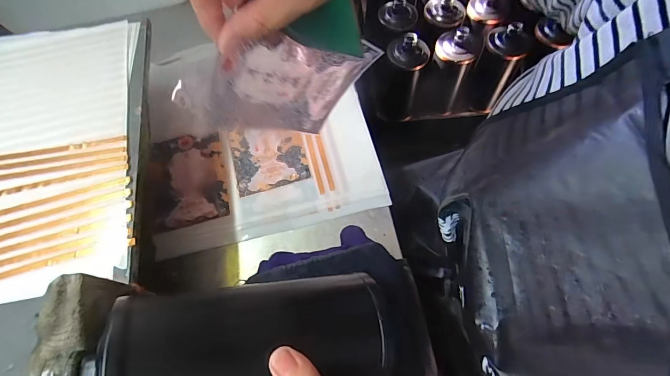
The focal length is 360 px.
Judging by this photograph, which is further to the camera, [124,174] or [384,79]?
[384,79]

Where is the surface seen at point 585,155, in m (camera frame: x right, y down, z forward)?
(0.137, -0.018, 0.198)

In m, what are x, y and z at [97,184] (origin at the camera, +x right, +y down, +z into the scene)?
(-0.223, -0.004, 0.340)

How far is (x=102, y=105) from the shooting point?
38.4 cm

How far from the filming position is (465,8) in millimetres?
737

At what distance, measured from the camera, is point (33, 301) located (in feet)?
0.987

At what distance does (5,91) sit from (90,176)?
168 mm

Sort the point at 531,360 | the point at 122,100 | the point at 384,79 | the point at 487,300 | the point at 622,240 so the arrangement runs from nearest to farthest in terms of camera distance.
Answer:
the point at 622,240
the point at 531,360
the point at 487,300
the point at 122,100
the point at 384,79

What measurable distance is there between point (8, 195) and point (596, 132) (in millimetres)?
474

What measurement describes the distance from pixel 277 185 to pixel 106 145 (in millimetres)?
193

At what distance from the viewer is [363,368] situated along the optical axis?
247 millimetres

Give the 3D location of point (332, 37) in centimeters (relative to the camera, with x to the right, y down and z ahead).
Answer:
(-0.2, -9.8, 23.4)

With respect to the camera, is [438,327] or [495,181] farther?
[438,327]

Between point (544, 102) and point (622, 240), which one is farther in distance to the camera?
point (544, 102)

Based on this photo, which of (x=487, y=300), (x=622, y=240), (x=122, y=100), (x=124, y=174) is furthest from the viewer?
(x=122, y=100)

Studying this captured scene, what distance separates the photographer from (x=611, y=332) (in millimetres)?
183

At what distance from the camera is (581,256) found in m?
0.203

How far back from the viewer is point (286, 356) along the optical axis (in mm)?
206

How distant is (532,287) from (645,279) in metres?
0.056

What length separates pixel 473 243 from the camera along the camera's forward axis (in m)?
0.248

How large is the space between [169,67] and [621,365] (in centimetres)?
63.1

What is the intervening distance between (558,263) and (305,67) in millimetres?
216

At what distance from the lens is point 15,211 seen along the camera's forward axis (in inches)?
13.13
